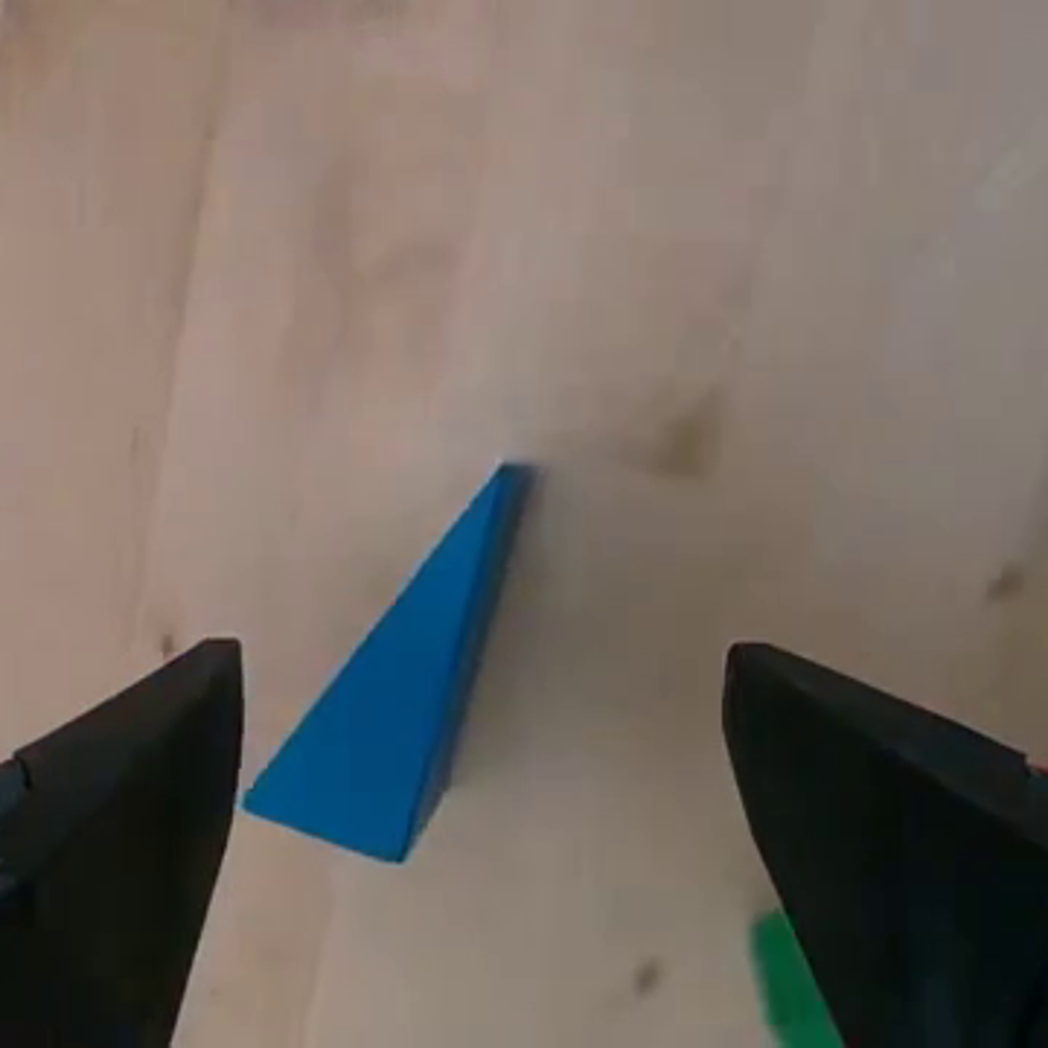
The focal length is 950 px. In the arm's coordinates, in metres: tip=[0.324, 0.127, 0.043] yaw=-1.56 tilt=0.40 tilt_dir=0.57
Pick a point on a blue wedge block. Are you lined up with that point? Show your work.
Blue wedge block: at (397, 685)
Spot straight below the gripper: (529, 646)
Error right in the image ≈ -0.017 m
Error up in the image ≈ -0.003 m
Image right, in the arm's axes = (cos(yaw), sin(yaw)) = (cos(-1.56), sin(-1.56)) = (0.011, -1.000)
Image up, in the arm's axes = (-sin(yaw), cos(yaw)) = (1.000, 0.011)
Move = error right × image right + error up × image up = -0.017 × (0.011, -1.000) + (-0.003) × (1.000, 0.011) = (-0.003, 0.017) m
Goal = tip + move = (0.324, 0.127) + (-0.003, 0.017) = (0.321, 0.144) m
Length of the move = √((-0.003)² + 0.017²) = 0.017 m
Lined up (within 0.02 m)? 0.017 < 0.02, so yes
